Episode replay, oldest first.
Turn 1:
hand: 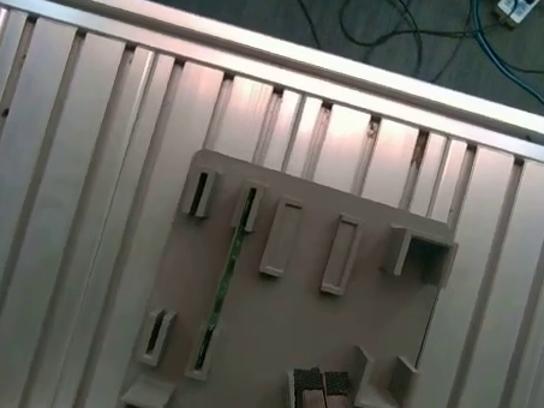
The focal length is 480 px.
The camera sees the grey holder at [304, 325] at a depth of 36 cm.
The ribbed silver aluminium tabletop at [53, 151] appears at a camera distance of 37 cm.
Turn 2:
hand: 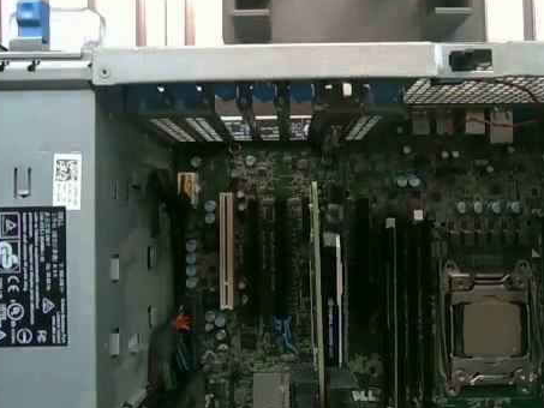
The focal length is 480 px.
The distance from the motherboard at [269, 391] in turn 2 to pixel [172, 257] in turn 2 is 12 cm.
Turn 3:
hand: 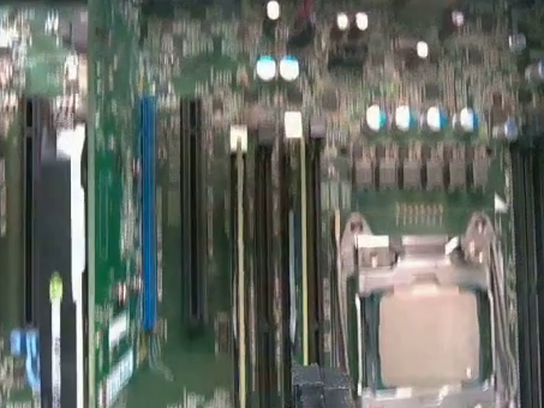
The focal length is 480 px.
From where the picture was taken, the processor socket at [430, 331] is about 20 cm away.
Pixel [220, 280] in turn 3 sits 20 cm from the camera.
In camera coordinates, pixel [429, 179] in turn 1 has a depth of 37 cm.
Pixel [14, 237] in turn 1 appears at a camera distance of 37 cm.
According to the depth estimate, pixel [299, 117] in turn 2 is 28 cm from the camera.
